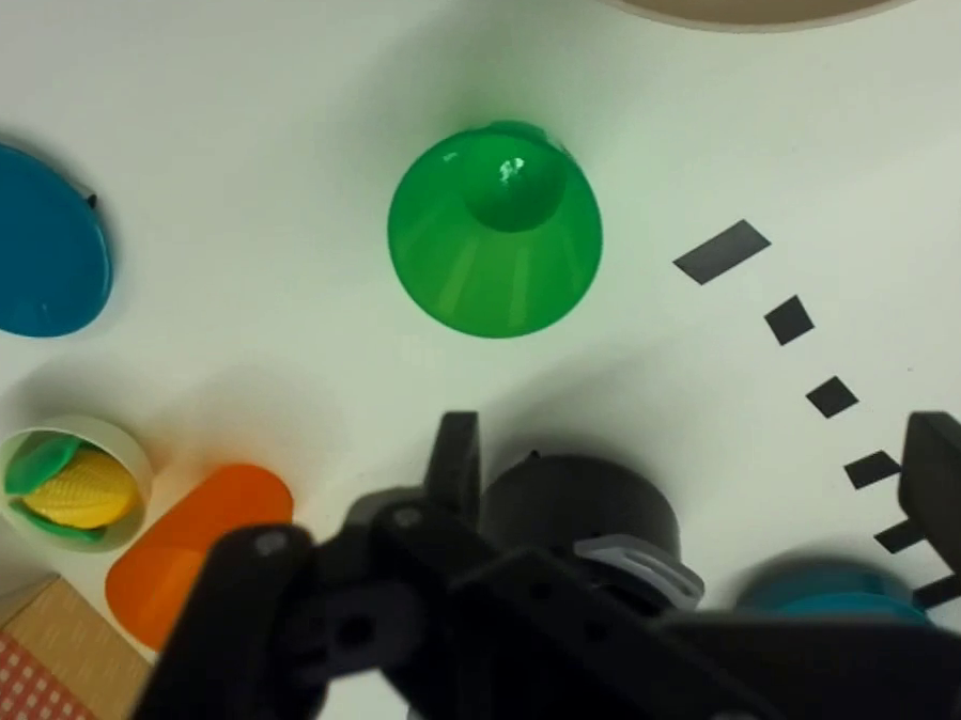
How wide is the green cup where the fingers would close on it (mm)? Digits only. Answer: 85
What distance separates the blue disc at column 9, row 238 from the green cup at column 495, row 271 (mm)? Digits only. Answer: 235
